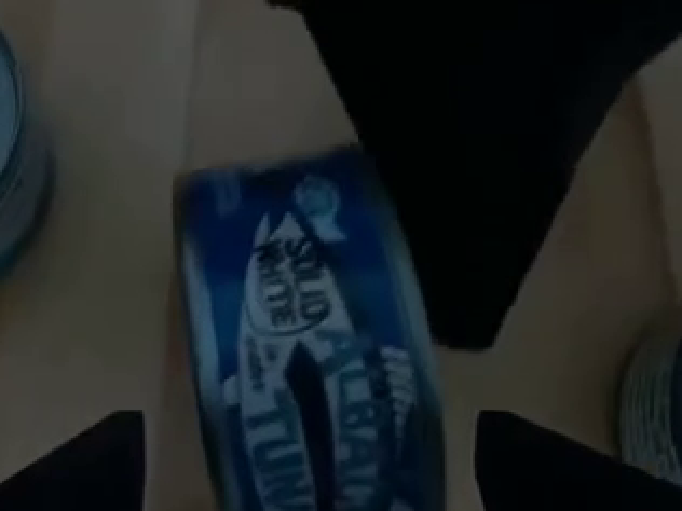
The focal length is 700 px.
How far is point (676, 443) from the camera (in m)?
0.150
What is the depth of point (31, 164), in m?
0.181
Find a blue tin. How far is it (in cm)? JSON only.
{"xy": [320, 412], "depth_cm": 10.5}
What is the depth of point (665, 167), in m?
0.205
